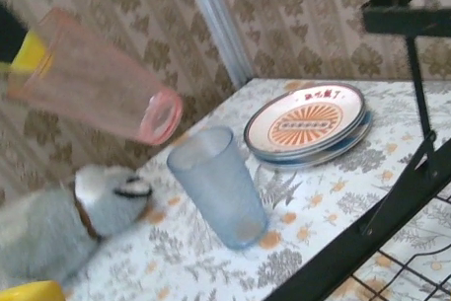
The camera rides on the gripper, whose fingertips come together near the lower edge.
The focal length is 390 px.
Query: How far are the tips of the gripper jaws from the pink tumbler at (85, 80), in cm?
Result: Approx. 30.3 cm
